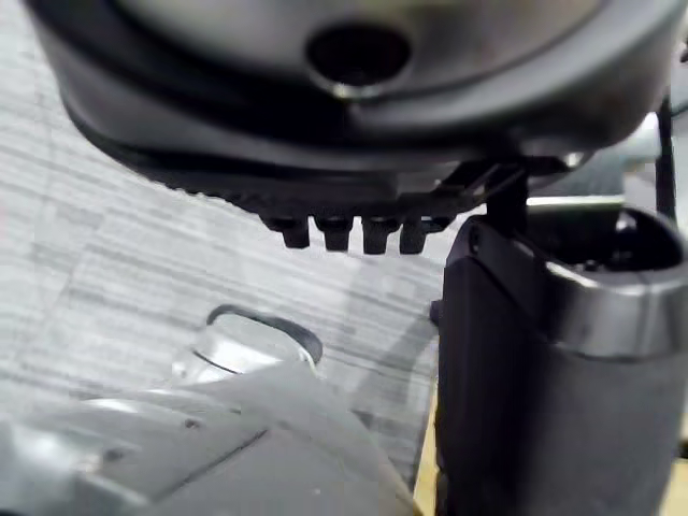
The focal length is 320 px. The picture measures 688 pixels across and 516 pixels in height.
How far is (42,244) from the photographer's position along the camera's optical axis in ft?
1.611

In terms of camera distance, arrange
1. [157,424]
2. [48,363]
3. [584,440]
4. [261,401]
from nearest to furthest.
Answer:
[584,440]
[157,424]
[261,401]
[48,363]

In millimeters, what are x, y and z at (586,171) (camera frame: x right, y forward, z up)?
(37, 52, 17)

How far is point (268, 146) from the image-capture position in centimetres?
4.9

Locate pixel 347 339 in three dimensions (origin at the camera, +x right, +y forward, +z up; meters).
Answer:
(-0.018, 0.573, -0.115)

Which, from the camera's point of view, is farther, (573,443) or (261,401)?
(261,401)

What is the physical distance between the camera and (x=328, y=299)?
0.574 metres

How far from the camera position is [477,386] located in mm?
62

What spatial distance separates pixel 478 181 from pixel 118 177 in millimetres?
642

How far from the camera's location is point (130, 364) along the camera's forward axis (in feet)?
1.627

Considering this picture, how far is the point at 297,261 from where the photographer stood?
1.870ft

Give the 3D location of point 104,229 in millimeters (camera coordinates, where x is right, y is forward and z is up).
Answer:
(-407, 513, 74)

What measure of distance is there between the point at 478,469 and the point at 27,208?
2.312 ft

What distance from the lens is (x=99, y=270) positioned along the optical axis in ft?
1.655

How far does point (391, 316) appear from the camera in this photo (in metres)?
0.600

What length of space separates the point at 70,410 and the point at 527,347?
10.8cm

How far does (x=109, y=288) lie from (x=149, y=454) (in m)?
0.553

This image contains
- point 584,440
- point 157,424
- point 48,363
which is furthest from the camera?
point 48,363

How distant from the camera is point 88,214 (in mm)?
511

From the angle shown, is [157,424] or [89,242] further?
[89,242]

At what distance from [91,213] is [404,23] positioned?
64.7 centimetres

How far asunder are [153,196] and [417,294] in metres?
0.495

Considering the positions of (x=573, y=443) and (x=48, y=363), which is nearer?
(x=573, y=443)
